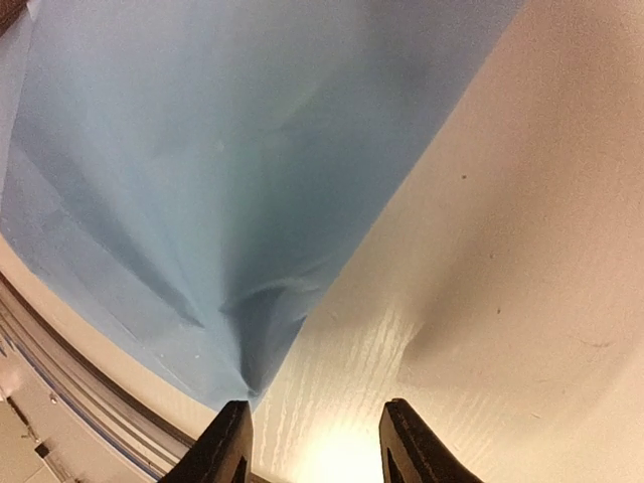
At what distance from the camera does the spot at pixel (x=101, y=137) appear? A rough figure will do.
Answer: 12 centimeters.
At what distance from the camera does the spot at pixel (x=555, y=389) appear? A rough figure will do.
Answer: 8 centimeters.
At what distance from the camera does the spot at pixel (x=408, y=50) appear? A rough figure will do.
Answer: 7 centimeters.
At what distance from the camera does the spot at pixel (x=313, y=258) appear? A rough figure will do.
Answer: 10 centimeters.
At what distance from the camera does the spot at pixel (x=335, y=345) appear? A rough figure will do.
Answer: 11 centimeters.
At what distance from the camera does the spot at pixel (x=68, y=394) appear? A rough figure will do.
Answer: 22 centimeters.
